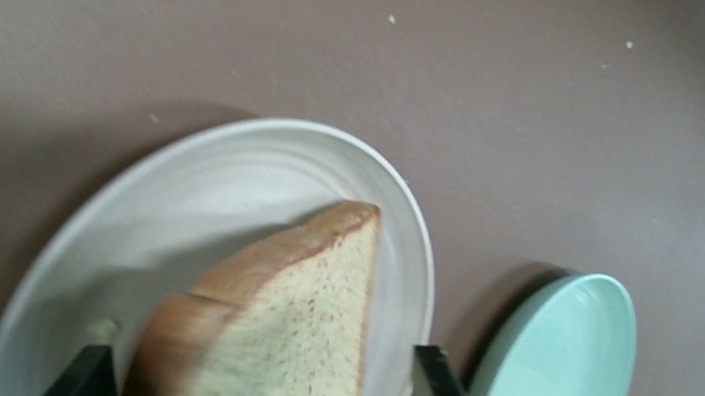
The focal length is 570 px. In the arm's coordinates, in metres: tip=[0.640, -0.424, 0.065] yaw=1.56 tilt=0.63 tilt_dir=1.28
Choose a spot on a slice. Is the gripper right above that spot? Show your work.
Slice: pixel (265, 377)
Going straight down, the gripper lands at: (243, 343)
Gap right in the picture ≈ 0.009 m
Gap up in the picture ≈ -0.017 m
Picture right, in the arm's axes = (cos(yaw), sin(yaw)) = (cos(1.56), sin(1.56)) = (0.011, 1.000)
Picture up, in the arm's axes = (-sin(yaw), cos(yaw)) = (-1.000, 0.011)
Move = gap right * picture right + gap up * picture up = 0.009 * (0.011, 1.000) + (-0.017) * (-1.000, 0.011) = (0.017, 0.009) m
New position = tip + move = (0.640, -0.424) + (0.017, 0.009) = (0.657, -0.415) m
Distance to move = sqrt(0.017^2 + 0.009^2) = 0.019 m
Lined up (within 0.02 m)? 0.019 < 0.02, so yes
